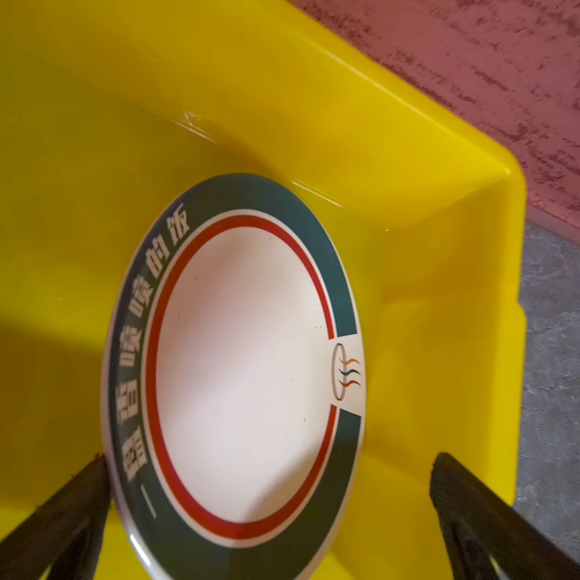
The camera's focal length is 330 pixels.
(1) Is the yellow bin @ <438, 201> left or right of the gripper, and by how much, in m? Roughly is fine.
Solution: 0.11 m right
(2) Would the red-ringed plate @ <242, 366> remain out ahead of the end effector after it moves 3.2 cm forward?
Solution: yes
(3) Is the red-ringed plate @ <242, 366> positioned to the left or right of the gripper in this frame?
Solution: left
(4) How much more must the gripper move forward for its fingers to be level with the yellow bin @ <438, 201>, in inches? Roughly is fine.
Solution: 6 in
